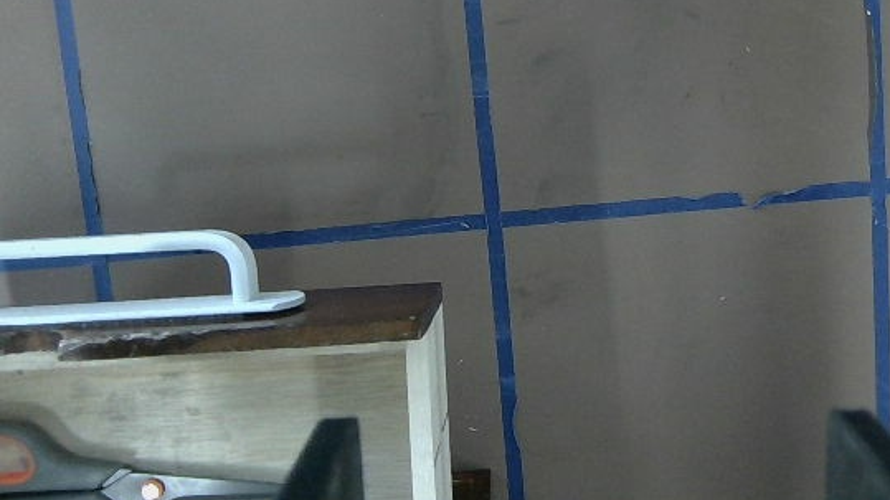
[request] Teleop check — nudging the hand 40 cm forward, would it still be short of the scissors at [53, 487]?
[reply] No.
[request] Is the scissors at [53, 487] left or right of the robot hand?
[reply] left
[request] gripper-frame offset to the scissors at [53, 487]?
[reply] Left by 23.4 cm, down by 11.6 cm and forward by 18.3 cm.
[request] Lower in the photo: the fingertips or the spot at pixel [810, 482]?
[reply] The spot at pixel [810, 482].
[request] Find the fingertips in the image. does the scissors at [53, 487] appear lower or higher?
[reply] Lower.
